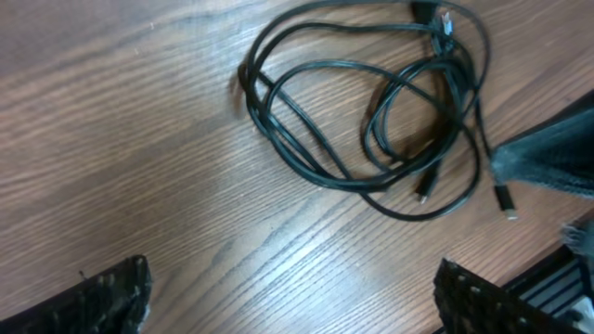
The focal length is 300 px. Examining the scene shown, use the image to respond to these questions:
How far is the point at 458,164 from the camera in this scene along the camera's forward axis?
0.28 m

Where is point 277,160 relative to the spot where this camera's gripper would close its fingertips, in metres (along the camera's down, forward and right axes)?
(-0.039, 0.142, -0.015)

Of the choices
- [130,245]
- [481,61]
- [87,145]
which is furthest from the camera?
[481,61]

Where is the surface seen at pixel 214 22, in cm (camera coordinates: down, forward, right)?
(-9.9, 20.6, -5.7)

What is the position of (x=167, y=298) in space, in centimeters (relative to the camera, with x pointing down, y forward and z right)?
(10.3, 23.6, -10.3)

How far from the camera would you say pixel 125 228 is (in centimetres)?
21.7

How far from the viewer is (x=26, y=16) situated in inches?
7.03

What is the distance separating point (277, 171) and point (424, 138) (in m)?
0.14

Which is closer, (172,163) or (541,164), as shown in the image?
(541,164)

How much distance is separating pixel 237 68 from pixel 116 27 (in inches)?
3.11

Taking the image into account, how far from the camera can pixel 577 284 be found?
338mm

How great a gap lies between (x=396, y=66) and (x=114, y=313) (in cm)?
24.6

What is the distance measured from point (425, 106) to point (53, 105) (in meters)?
0.28

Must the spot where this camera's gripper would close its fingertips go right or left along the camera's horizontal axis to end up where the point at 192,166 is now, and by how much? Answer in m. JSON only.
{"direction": "left", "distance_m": 0.076}

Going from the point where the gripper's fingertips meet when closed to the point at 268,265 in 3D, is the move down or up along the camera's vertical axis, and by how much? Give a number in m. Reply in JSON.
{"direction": "down", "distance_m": 0.049}

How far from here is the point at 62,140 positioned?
196mm

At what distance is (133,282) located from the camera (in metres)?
0.09

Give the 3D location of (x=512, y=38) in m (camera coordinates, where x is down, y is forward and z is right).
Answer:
(-0.118, 0.273, 0.196)

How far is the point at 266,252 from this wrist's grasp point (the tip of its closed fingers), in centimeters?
16.1

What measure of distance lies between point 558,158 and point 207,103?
214 millimetres

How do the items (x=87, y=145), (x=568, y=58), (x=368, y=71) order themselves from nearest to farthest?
(x=87, y=145), (x=368, y=71), (x=568, y=58)

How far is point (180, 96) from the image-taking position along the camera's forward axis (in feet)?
0.69

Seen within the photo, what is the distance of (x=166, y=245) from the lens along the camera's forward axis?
0.23m

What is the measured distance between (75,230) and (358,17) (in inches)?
10.18

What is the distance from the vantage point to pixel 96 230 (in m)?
0.21

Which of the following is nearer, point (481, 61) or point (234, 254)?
point (234, 254)

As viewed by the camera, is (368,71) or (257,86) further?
(368,71)
